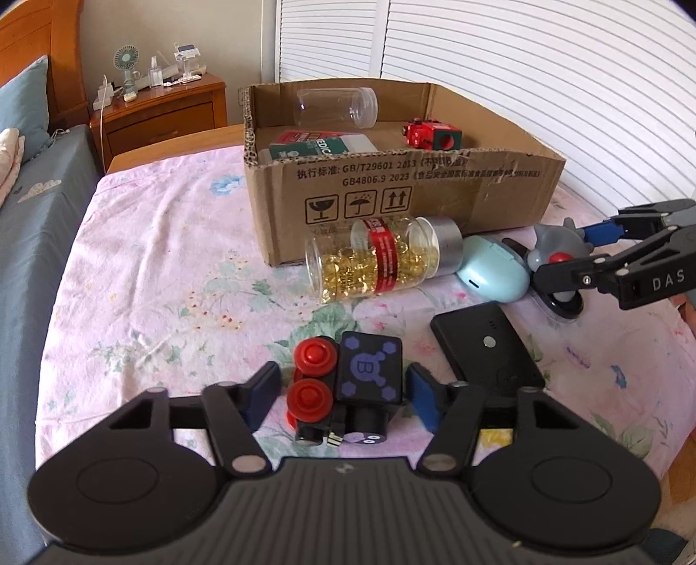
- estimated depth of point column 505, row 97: 467 mm
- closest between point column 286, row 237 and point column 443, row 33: point column 286, row 237
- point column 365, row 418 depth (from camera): 127 mm
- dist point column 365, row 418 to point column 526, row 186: 214 mm
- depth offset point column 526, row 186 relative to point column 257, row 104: -111 mm
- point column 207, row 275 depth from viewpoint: 207 mm
